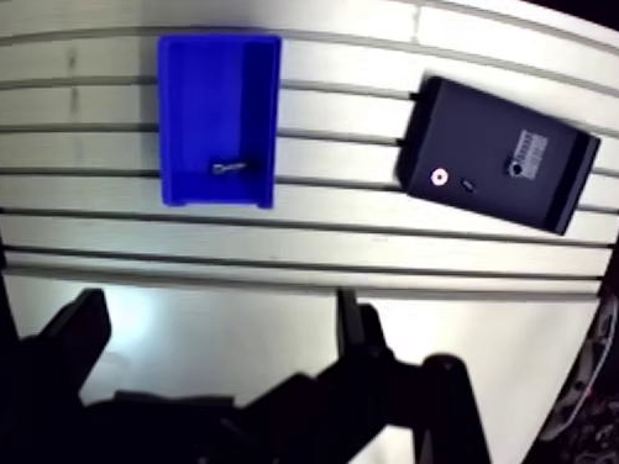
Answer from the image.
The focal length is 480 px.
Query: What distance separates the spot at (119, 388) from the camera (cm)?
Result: Approximately 58.1 cm.
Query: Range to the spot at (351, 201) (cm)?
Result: Approximately 50.3 cm.
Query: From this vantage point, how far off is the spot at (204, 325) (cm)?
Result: Approximately 54.4 cm.
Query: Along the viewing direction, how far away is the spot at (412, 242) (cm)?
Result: Approximately 52.7 cm.
